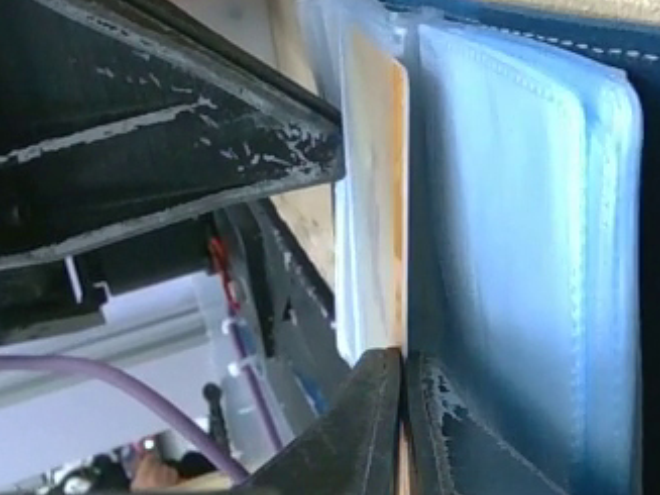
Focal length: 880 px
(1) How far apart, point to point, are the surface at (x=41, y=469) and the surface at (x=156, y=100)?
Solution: Roughly 0.747 m.
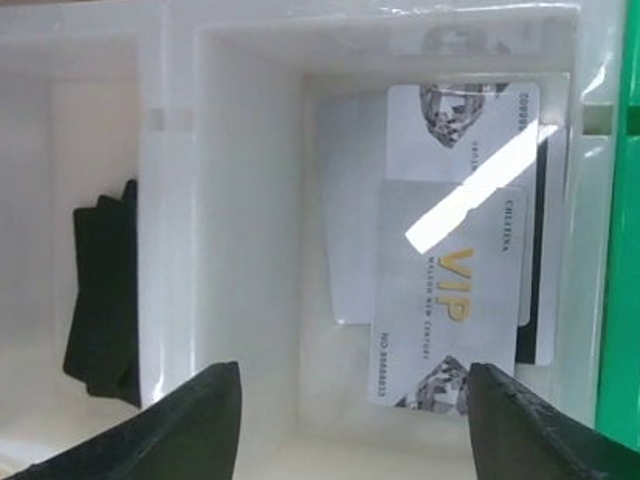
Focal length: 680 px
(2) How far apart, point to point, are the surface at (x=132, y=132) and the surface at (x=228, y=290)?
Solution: Roughly 0.112 m.
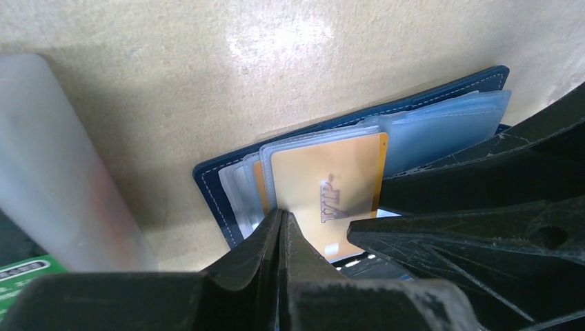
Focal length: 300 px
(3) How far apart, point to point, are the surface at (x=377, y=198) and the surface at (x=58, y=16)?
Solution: Roughly 0.143 m.
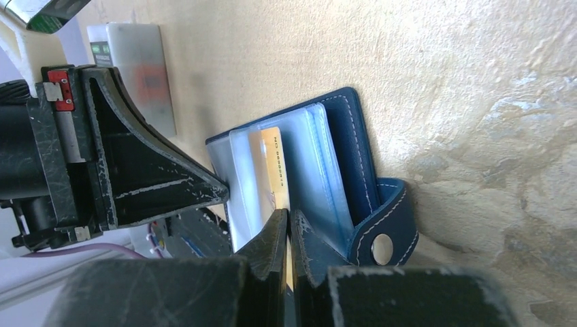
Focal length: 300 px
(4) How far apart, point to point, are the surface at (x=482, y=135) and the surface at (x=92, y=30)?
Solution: Roughly 0.325 m.
